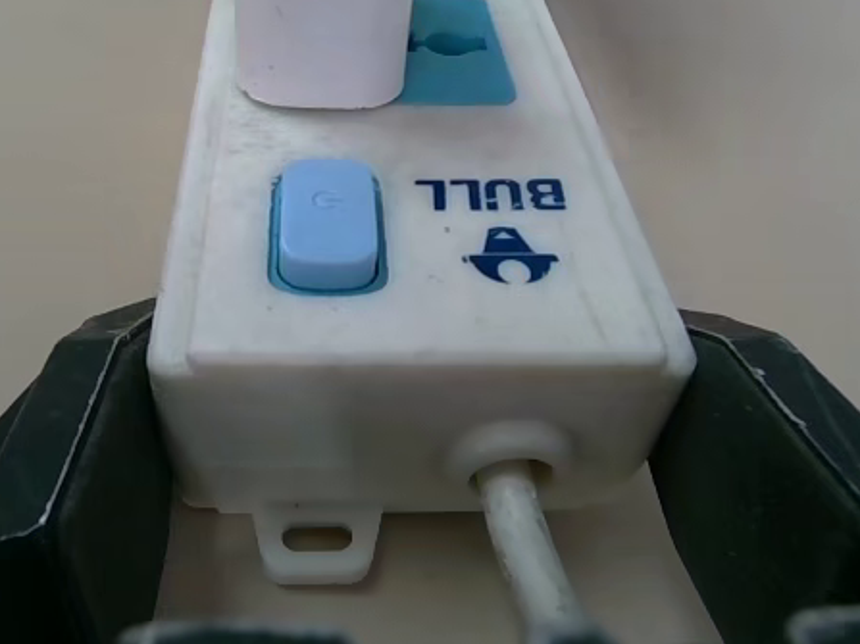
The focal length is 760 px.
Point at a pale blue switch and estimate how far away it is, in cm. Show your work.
Location: (328, 204)
Edge pixels: (278, 225), (378, 225)
Apparent size = 378 - 278 = 100 px
Real size ≈ 1.0 cm
Distance = focal length * real size / apparent size = 760 * 1.0 / 100 = 7.6 cm
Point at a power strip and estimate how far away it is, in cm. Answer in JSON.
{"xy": [414, 295], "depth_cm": 7.8}
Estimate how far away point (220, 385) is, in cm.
7.3
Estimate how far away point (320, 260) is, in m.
0.076
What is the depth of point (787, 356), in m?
0.073
